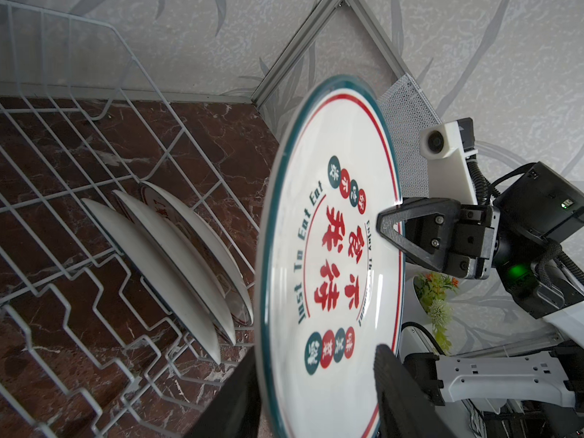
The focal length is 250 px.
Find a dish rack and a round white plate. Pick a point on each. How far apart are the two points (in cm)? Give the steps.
Dish rack: at (142, 362), depth ≈ 29.4 cm
Round white plate: at (186, 304), depth ≈ 19.2 cm
Offset in the image plane ≈ 14.6 cm
Depth offset = 29.4 - 19.2 = 10.2 cm
Straight-line distance = sqrt(offset in the image plane^2 + depth offset^2) = sqrt(14.6^2 + 10.2^2) = 17.8 cm
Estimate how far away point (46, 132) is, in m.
0.329
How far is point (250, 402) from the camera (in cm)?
7.6
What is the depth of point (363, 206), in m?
0.190
